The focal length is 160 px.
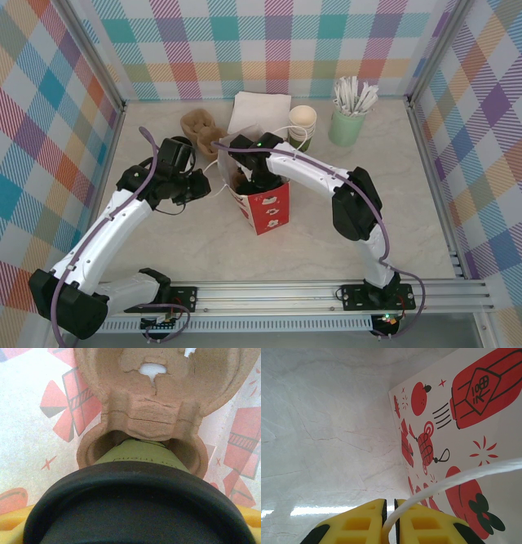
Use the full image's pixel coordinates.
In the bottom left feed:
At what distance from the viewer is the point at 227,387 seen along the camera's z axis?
10.2cm

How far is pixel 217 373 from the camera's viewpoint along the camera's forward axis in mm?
106

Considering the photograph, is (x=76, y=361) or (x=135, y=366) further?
(x=135, y=366)

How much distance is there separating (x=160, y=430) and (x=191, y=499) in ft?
0.203

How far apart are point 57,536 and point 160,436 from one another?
0.085 metres

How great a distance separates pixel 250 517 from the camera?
0.069m

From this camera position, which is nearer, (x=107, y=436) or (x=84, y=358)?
(x=84, y=358)

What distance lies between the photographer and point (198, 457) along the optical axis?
4.50 inches

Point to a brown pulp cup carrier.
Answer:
(151,397)

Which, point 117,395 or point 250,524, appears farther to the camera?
point 117,395

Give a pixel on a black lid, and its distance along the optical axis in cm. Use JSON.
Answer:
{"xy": [134, 511], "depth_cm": 5.0}

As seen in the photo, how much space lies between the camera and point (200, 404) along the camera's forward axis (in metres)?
0.105

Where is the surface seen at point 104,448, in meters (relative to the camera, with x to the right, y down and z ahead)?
(-0.019, 0.001, 0.126)

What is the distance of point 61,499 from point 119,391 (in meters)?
0.076

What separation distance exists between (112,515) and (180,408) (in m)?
0.084

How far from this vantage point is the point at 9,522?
6.9 centimetres

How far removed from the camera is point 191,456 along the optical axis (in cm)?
11.8

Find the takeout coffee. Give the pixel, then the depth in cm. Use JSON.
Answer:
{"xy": [142, 457], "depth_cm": 7.6}

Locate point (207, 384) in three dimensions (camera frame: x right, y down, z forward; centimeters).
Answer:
(5.6, -4.4, 11.2)

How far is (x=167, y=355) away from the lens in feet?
0.415
